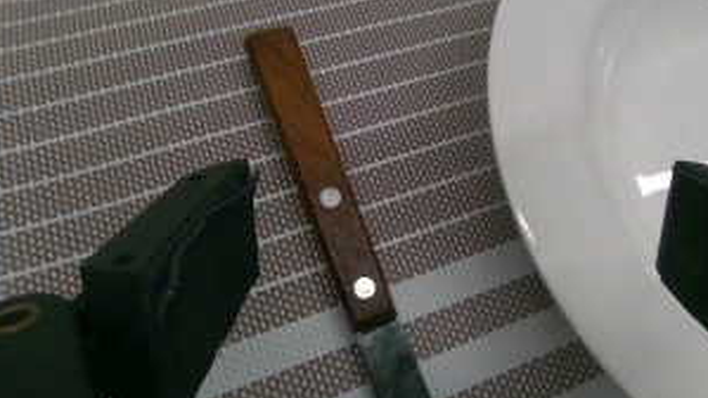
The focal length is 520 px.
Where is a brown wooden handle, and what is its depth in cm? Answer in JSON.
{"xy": [273, 50], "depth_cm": 16.3}
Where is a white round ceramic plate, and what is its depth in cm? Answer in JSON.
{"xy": [699, 36], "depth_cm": 18.6}
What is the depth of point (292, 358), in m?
0.141
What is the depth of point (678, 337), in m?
0.127
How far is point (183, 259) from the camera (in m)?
0.072
